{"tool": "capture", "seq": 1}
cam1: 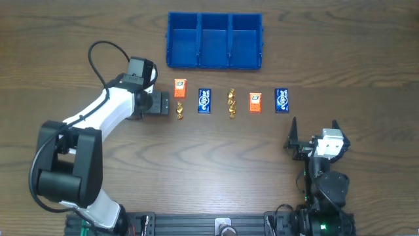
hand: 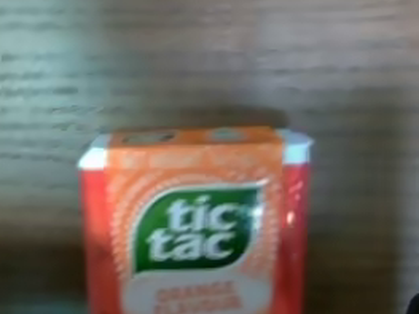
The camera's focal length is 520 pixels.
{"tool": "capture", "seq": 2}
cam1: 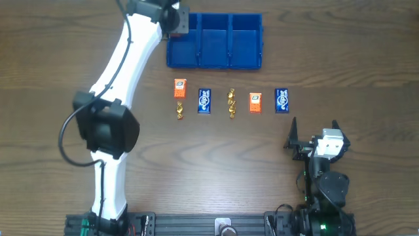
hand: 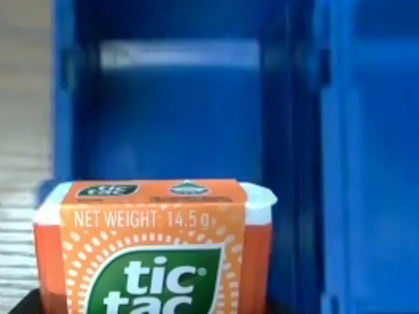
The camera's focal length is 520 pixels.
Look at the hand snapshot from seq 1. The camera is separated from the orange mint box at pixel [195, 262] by 0.089 meters.
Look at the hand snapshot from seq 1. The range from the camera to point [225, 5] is 0.096 meters.
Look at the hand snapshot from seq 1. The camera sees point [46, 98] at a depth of 0.096 meters.
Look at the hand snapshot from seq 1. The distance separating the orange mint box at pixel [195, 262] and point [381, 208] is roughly 0.041 meters.
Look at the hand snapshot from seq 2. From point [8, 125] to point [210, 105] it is 0.102 meters.
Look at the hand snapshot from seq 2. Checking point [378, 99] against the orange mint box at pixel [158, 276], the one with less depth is the orange mint box at pixel [158, 276].
